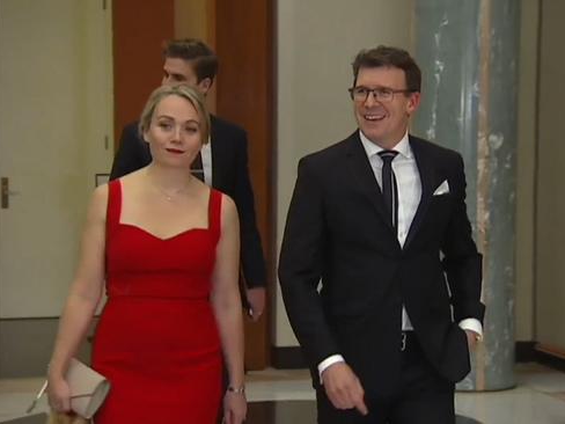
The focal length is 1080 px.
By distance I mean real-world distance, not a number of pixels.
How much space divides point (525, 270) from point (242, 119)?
2.36 meters

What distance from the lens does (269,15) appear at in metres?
7.44

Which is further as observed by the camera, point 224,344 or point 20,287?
point 20,287

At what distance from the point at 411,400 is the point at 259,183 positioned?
14.9 ft

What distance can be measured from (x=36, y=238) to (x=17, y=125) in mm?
1062

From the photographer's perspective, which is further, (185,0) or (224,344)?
(185,0)

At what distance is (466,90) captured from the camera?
6646 mm

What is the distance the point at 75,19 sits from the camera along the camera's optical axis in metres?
10.2

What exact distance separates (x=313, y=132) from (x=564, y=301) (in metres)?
2.17

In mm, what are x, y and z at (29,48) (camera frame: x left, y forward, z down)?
(2346, 10078, -1519)

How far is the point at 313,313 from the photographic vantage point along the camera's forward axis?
2.89 metres

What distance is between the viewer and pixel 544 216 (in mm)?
7808

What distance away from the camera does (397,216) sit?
302 cm

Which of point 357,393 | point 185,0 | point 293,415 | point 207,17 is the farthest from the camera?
point 185,0

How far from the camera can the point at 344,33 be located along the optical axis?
742 cm

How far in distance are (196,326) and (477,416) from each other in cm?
360

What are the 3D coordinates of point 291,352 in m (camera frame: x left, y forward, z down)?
(-0.06, 7.54, 0.98)

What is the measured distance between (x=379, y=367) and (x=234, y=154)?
4.20 feet

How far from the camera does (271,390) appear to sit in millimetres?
6849

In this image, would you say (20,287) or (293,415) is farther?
(20,287)

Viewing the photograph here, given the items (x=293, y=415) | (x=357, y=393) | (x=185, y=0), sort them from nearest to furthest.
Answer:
(x=357, y=393) → (x=293, y=415) → (x=185, y=0)

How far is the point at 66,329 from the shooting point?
9.59 ft

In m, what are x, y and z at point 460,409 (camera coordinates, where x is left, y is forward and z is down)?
(-1.05, 6.38, 1.16)
